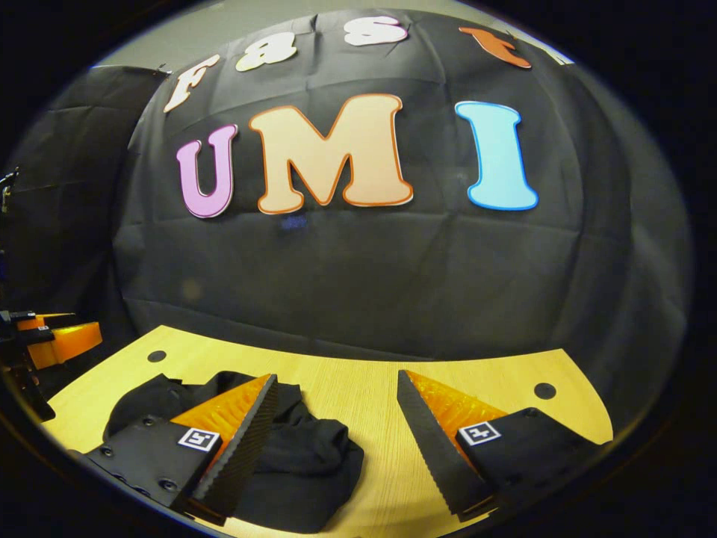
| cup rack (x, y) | Not in this picture. |
| the spot at pixel (237, 372) camera distance | 0.367 meters. |
| table in view | True. |
